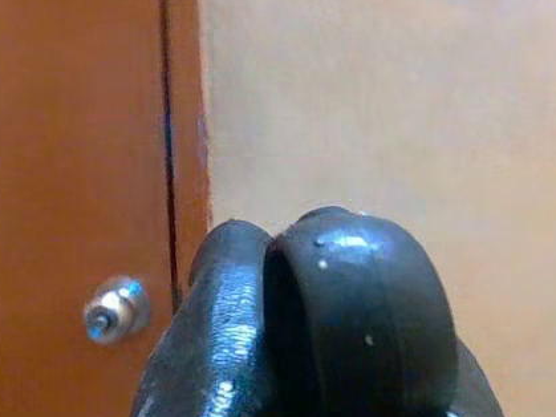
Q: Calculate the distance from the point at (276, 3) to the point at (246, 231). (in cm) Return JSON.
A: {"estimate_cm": 48.8}
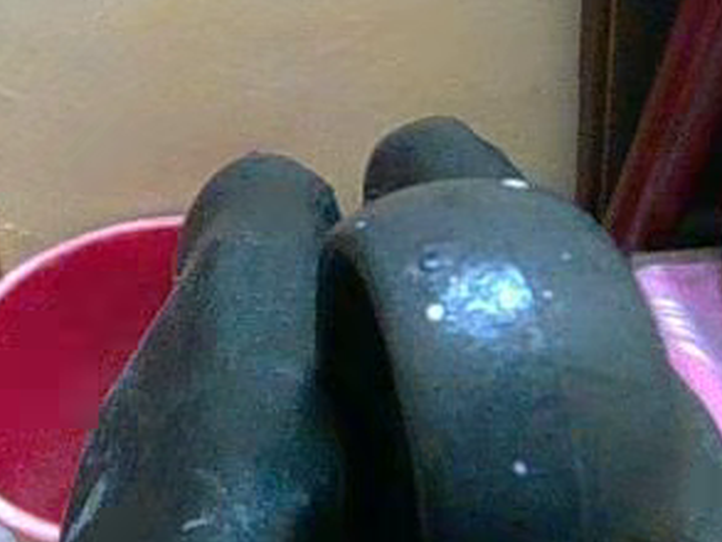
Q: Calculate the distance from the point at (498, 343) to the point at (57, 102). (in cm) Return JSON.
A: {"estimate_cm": 64.5}
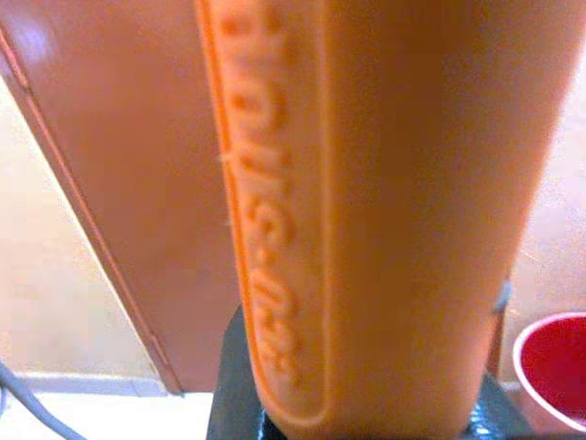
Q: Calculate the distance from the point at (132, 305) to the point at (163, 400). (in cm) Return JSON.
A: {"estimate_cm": 31.2}
